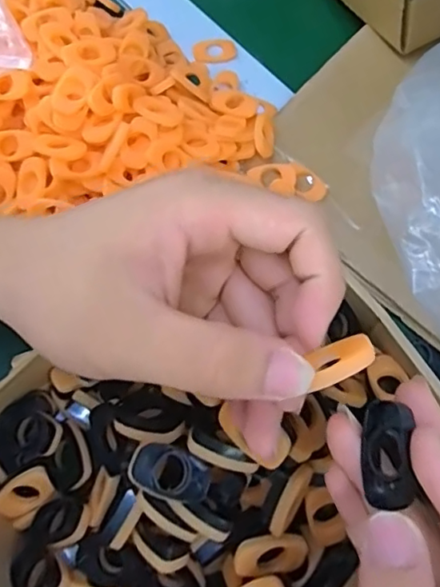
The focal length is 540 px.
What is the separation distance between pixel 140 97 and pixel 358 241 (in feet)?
0.544

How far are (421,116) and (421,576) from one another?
8.75 inches

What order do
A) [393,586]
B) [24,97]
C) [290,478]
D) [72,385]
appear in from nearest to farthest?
[393,586] → [290,478] → [72,385] → [24,97]

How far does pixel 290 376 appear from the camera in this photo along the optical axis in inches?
7.13

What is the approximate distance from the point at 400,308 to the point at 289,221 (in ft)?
0.581

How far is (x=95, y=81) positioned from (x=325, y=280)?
0.222m

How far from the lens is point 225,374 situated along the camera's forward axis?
172 millimetres

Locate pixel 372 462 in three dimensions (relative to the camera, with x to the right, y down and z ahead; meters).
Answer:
(0.052, 0.054, 0.191)

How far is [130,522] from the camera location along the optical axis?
0.906 ft

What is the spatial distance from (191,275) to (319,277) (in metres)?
0.058

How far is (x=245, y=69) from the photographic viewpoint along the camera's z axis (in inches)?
15.32

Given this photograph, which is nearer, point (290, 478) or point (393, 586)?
point (393, 586)

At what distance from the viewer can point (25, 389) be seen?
311mm

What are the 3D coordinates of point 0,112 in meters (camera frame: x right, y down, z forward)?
(-0.139, -0.118, 0.349)

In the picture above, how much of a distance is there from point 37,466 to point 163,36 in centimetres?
28.9

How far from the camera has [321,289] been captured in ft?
0.600

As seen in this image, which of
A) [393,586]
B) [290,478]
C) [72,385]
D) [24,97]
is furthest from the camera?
[24,97]

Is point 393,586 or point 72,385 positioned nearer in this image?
point 393,586

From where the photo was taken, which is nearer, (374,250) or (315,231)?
(315,231)

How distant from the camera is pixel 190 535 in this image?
0.269 metres

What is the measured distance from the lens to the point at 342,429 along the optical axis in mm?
195

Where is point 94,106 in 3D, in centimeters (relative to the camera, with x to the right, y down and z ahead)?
(-7.6, -11.4, 32.4)

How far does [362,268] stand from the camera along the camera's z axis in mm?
337
